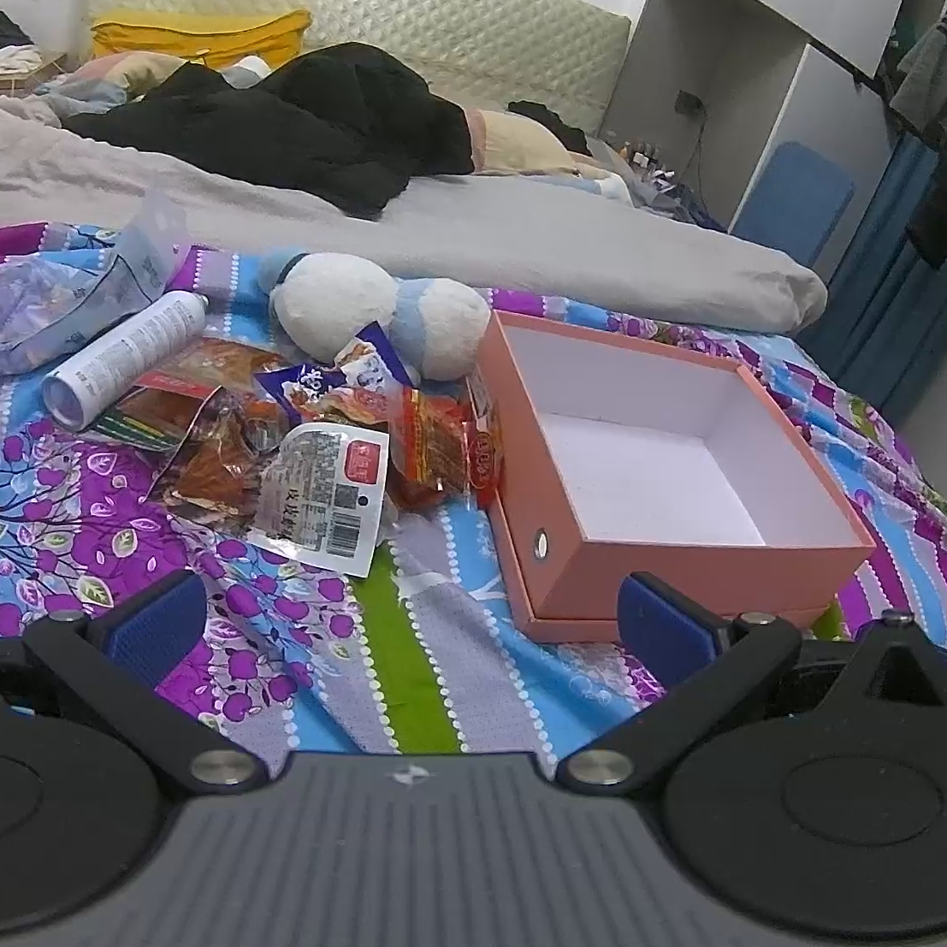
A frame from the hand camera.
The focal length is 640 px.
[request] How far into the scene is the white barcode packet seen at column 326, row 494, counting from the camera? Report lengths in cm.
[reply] The white barcode packet seen at column 326, row 494 sits about 48.8 cm away.
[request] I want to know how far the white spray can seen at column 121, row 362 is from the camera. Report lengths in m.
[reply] Its depth is about 0.545 m.
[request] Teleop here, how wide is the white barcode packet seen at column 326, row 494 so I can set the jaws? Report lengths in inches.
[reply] About 3.7 in, judging by the image.
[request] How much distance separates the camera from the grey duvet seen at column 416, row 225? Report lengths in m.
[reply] I'd estimate 0.921 m.
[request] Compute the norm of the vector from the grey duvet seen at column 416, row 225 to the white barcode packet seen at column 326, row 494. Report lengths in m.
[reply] Estimated: 0.562 m.
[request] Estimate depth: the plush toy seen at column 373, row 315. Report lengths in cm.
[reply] Its depth is about 64.8 cm.
